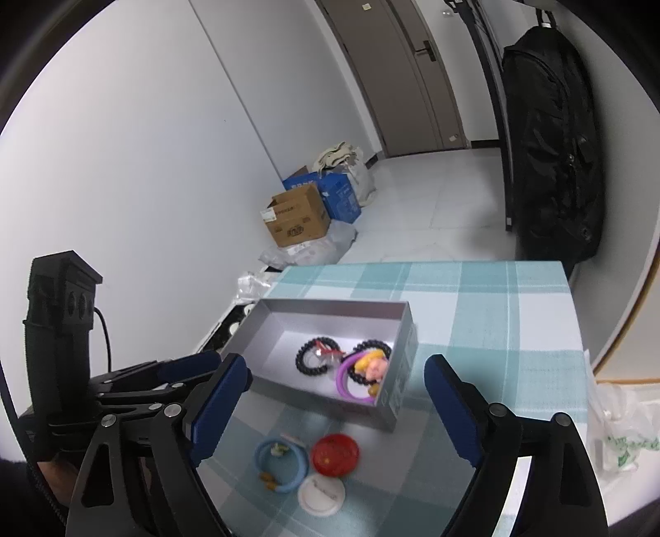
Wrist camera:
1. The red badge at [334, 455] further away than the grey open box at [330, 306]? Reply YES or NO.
NO
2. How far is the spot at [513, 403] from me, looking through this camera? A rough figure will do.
15 cm
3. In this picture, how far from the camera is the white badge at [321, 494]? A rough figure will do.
16 cm
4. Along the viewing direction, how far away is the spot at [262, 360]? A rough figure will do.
30 cm
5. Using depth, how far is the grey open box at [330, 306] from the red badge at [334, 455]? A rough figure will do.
14 cm
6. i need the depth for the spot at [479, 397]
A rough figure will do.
7 cm
